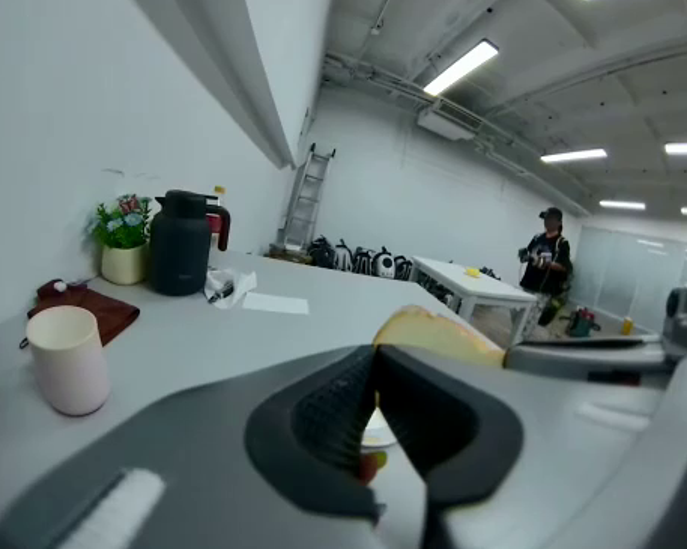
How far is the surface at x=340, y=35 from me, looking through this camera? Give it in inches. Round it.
69 in
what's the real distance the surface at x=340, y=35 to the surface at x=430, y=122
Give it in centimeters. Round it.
198 cm
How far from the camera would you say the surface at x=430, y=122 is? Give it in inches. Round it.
118 in
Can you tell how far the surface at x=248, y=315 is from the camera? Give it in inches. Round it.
19 in
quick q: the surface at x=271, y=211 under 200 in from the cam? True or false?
true
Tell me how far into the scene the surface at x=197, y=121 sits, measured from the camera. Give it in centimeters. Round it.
61 cm
